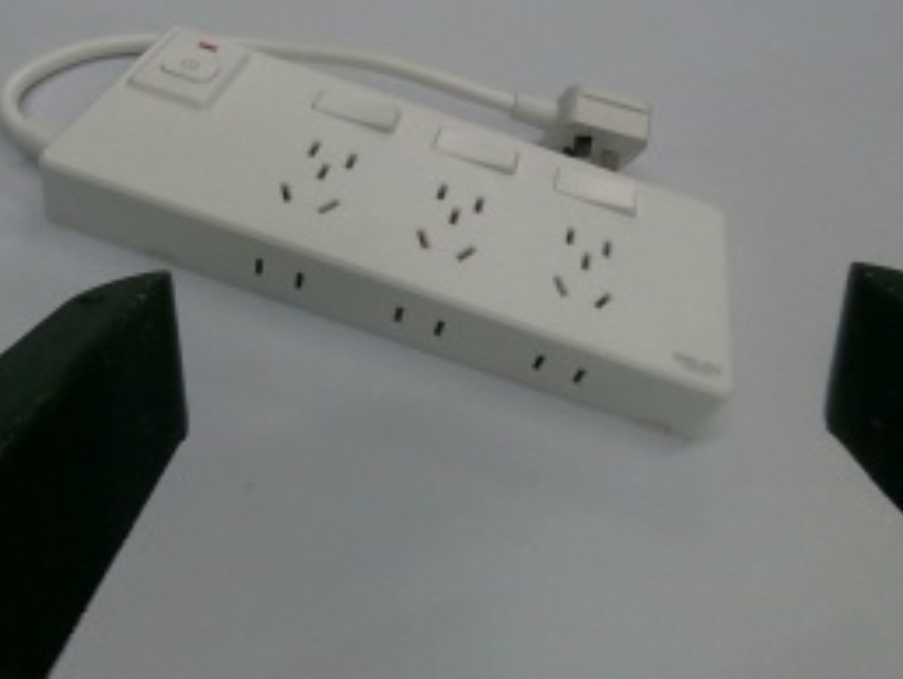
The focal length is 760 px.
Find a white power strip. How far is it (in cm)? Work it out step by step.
Pixel: (250, 166)
Opposite edges: (89, 112), (724, 332)
Apparent size = sqrt((724 - 89)^2 + (332 - 112)^2) = 672 px
True size: about 20.9 cm
Distance from the camera = focal length * true size / apparent size = 760 * 20.9 / 672 = 23.6 cm
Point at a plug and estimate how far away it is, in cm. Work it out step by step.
Pixel: (600, 127)
Opposite edges: (559, 113), (646, 142)
Apparent size = sqrt((646 - 559)^2 + (142 - 113)^2) = 92 px
True size: about 3.5 cm
Distance from the camera = focal length * true size / apparent size = 760 * 3.5 / 92 = 28.9 cm
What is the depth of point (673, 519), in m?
0.214
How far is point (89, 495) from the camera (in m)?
0.075
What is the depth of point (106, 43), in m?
0.291
